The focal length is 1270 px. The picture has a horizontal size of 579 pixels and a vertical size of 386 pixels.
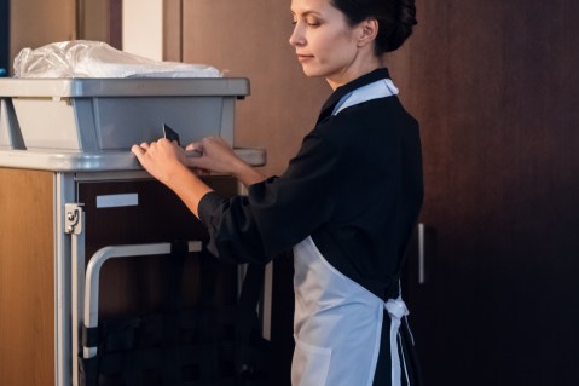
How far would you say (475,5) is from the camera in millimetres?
2990

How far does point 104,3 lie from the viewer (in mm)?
4430

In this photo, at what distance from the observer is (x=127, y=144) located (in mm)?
2312

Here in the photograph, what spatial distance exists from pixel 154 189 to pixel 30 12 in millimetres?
3126

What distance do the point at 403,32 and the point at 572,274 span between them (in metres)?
0.97

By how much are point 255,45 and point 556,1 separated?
81 cm

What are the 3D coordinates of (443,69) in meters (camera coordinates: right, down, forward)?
(0.37, -0.29, 3.02)

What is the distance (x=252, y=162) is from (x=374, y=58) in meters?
0.39

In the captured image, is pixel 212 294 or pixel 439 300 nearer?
pixel 212 294

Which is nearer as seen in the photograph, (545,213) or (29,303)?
(29,303)

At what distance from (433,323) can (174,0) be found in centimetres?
114

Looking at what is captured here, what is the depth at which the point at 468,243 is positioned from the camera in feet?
9.92

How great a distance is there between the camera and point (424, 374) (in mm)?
3053

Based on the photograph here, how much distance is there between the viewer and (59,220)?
223 centimetres

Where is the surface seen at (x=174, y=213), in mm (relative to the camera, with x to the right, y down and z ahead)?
(-210, 38, 2351)

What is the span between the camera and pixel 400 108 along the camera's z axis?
7.24 feet

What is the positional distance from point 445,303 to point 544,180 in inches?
14.8

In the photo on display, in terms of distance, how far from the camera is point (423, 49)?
119 inches

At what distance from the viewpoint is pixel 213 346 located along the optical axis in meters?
2.29

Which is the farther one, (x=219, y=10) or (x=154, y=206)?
(x=219, y=10)

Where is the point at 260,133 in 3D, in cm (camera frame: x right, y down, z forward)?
(-7, -15, 331)
